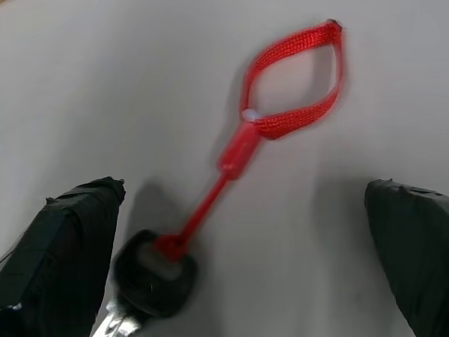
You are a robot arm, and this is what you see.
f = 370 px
the small dark key at [155, 283] - width = 1.5 cm
length estimate for the small dark key at [155, 283] = 2.2 cm
viewer distance to the red keychain at [256, 128] = 11.2 cm
